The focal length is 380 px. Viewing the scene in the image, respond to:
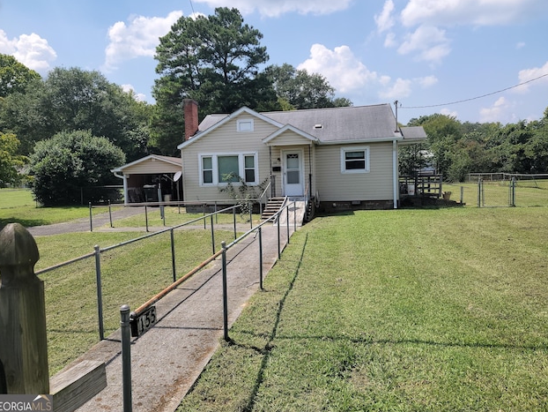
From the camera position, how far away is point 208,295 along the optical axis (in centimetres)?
620

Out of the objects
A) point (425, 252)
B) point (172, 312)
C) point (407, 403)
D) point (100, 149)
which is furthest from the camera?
point (100, 149)

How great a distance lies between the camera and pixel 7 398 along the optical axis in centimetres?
114

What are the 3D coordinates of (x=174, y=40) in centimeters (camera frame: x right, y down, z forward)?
(-1096, -1816, 4198)

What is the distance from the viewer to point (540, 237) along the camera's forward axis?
33.0ft

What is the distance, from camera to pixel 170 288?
3.68 meters

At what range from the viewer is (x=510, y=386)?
3.36m

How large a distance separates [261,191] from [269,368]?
15.1 meters

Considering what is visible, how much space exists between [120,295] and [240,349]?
3303 mm

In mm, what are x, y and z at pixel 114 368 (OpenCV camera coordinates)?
(-1594, 1615, 3830)

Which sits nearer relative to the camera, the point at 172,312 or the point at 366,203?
the point at 172,312

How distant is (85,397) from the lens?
1.42 metres

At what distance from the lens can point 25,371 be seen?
120 cm

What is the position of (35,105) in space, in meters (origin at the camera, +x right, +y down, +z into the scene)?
(-28.31, -11.93, 45.42)

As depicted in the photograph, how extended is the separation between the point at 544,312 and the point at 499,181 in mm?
33724

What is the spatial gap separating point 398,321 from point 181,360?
265 centimetres

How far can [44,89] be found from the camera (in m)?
46.1

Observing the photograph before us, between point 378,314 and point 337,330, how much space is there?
31.0 inches

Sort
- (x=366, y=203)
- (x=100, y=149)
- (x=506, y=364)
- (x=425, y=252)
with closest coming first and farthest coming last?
(x=506, y=364), (x=425, y=252), (x=366, y=203), (x=100, y=149)

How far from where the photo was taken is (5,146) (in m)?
17.6

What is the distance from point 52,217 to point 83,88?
34.1m

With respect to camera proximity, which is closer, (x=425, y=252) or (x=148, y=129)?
(x=425, y=252)

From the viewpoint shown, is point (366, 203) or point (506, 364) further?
point (366, 203)
